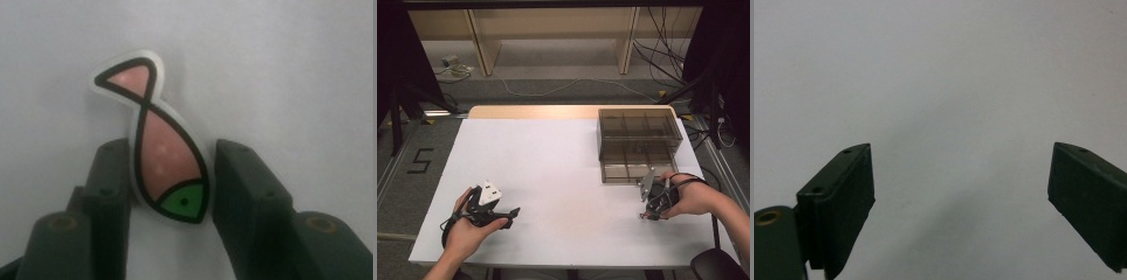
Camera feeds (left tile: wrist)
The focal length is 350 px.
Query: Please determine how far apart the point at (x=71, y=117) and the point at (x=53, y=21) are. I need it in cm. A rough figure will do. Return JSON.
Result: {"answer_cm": 3}
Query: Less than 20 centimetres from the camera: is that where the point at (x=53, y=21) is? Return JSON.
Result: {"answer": true}
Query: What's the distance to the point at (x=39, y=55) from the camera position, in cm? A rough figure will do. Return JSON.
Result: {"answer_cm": 10}
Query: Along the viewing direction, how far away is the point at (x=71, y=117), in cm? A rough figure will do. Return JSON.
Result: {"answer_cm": 10}
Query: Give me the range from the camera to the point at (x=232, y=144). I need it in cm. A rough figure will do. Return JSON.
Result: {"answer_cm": 10}
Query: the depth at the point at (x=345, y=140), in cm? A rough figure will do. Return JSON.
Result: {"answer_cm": 12}
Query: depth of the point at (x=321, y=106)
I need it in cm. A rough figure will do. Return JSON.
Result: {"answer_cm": 11}
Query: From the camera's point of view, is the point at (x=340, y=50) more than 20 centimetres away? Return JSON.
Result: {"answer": false}
